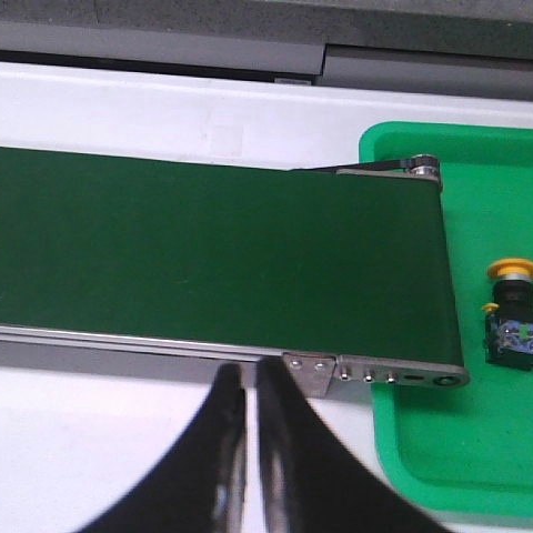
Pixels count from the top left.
1. Is the robot hand farther right than the green tray at column 509, row 444? Answer in JSON.
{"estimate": false}
2. Direction check: does moving the small metal bracket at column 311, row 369 to the green tray at column 509, row 444 mean going left or right in the image? Answer in JSON.
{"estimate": "right"}
3. I need the gripper to get closer to the green tray at column 509, row 444. In the image, should it go down or up? Answer in JSON.
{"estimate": "down"}
